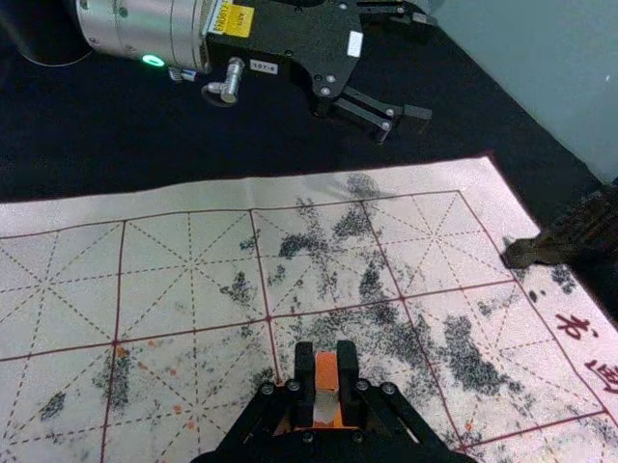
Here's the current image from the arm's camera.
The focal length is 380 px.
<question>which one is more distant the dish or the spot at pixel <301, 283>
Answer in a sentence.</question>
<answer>No dish in view, so I can't say.</answer>
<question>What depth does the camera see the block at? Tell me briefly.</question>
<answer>Estimated at 149mm.</answer>
